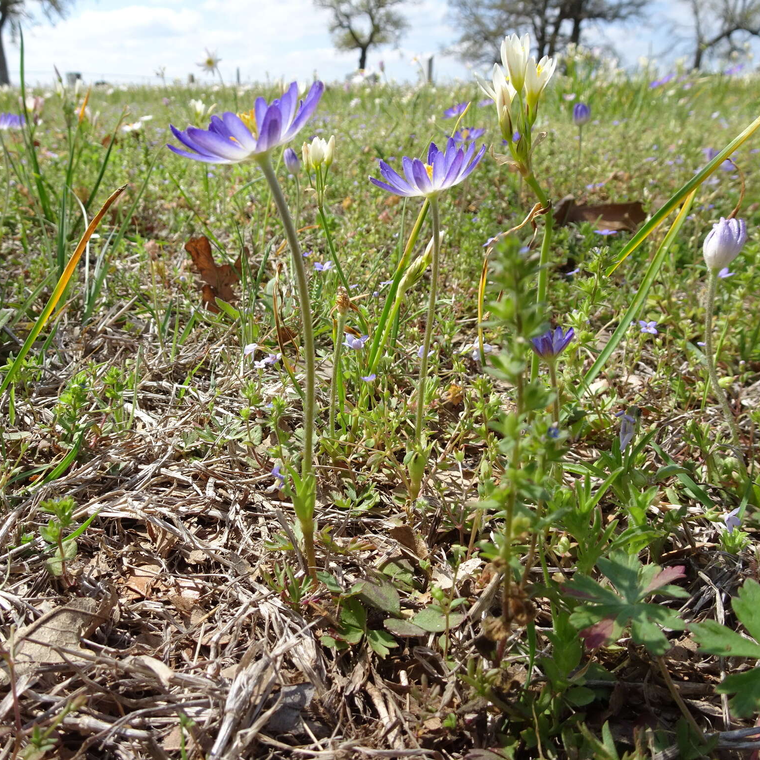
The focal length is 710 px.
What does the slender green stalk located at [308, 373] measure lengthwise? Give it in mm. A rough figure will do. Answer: Lengthwise, the slender green stalk located at [308, 373] comes in at around 115 millimetres.
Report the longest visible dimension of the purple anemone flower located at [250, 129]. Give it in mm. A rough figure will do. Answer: The real-world length of the purple anemone flower located at [250, 129] comes to approximately 38 millimetres.
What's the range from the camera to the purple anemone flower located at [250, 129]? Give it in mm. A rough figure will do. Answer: In this image, the depth of the purple anemone flower located at [250, 129] is roughly 186 millimetres.
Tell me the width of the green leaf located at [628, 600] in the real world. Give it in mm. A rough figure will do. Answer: To fit around the green leaf located at [628, 600], the fingers should spread 29 millimetres.
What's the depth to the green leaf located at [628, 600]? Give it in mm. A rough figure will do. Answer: From the lens, the green leaf located at [628, 600] is about 171 millimetres away.
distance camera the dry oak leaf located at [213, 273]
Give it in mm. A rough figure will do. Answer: The distance between the lens and the dry oak leaf located at [213, 273] is 366 millimetres.
